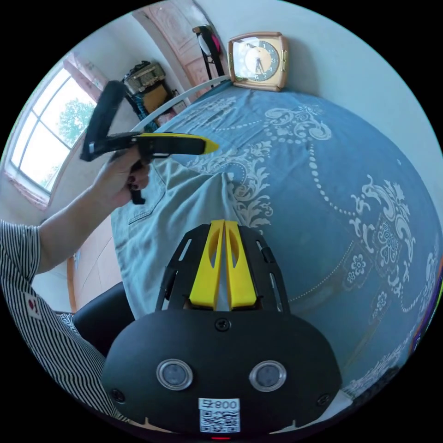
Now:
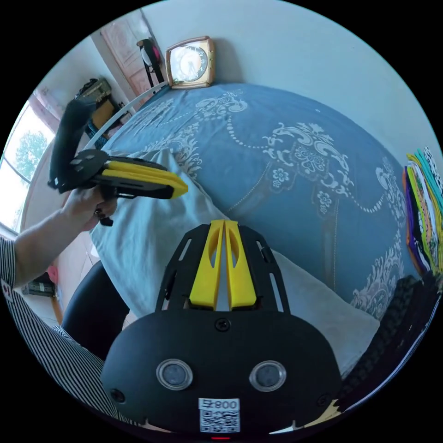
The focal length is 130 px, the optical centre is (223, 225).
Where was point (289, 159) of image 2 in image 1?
[372, 241]
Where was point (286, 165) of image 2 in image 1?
[367, 251]
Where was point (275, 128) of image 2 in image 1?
[364, 183]
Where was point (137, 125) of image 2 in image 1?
[190, 122]
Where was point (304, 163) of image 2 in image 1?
[383, 249]
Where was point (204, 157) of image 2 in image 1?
[276, 206]
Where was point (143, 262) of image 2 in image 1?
hidden
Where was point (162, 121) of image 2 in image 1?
[221, 125]
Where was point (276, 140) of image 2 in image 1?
[364, 205]
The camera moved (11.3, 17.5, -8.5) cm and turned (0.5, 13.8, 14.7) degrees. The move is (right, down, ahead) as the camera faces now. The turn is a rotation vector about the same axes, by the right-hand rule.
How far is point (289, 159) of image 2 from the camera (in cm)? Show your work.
Match in image 1: (372, 241)
Lens distortion: too large to triangulate
Depth ≈ 37.8 cm
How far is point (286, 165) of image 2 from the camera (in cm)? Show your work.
Match in image 1: (367, 251)
Lens distortion: too large to triangulate
Depth ≈ 37.3 cm
